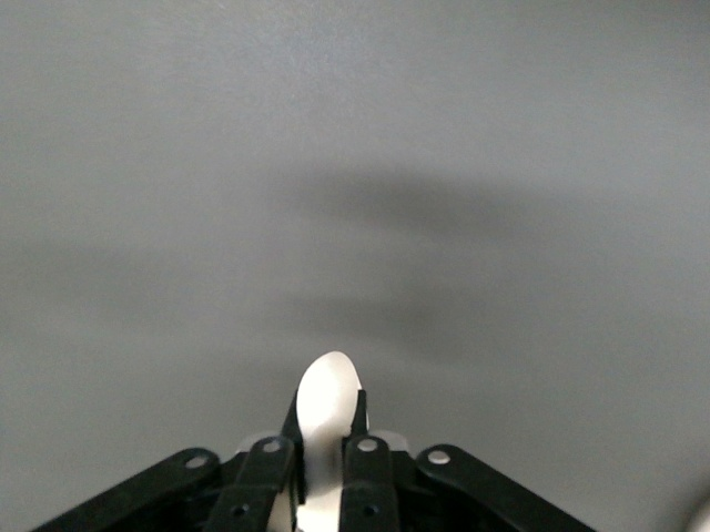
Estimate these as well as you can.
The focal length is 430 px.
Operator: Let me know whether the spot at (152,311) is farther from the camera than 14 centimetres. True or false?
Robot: True.
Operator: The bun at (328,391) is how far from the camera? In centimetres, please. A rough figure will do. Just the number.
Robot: 14
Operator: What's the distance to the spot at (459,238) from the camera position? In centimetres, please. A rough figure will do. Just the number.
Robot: 31
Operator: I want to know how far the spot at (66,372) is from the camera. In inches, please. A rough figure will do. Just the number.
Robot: 14
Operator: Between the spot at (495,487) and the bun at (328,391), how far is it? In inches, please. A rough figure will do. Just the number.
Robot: 2
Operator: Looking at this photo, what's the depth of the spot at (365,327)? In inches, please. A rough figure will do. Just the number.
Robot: 13
